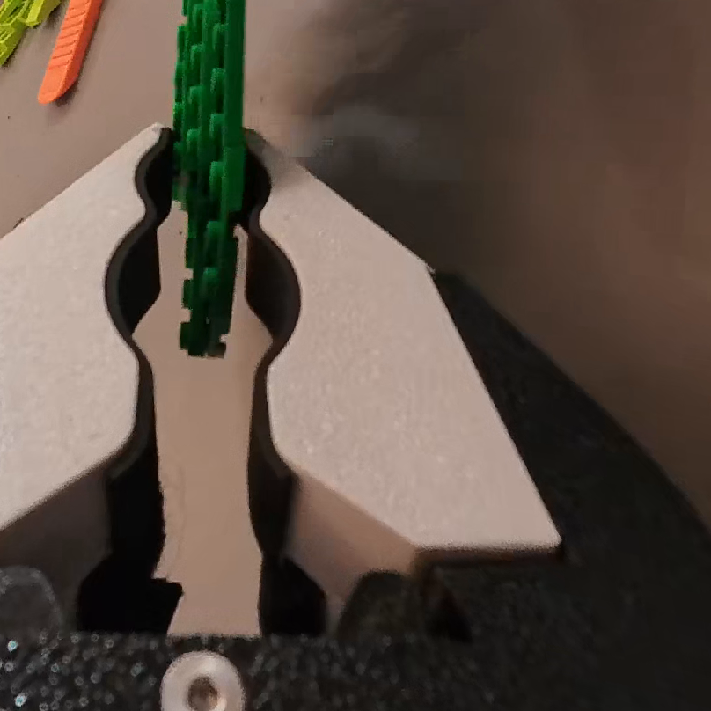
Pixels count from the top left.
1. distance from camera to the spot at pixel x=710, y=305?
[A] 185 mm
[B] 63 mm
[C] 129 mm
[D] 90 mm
C
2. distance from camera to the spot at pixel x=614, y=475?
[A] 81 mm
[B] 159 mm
A
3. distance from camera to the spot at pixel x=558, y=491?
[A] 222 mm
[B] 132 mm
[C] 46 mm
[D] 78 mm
D
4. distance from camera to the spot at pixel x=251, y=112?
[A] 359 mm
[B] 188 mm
B
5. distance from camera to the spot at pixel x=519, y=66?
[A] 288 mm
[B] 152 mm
B
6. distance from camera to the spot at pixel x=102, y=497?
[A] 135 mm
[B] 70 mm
B
